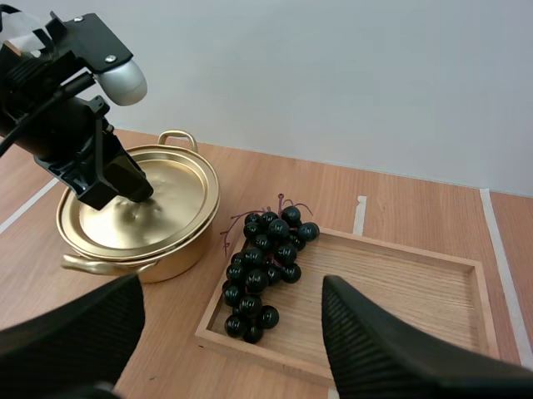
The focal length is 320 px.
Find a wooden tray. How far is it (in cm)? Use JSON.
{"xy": [435, 291], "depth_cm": 33.3}
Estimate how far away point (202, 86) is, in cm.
46.1
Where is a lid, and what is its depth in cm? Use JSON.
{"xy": [130, 230], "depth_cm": 31.6}
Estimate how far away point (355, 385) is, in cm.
8.2
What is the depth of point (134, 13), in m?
0.41
